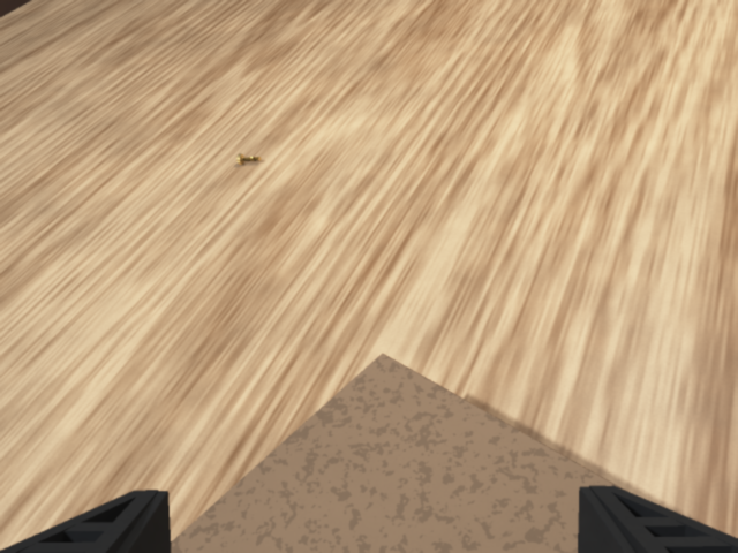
Q: Fingers closer to the surface at (47,389) or the bolt at (243,159)?
A: The surface at (47,389)
Q: Fingers closer to the surface at (89,275) or the surface at (632,296)?
A: The surface at (632,296)
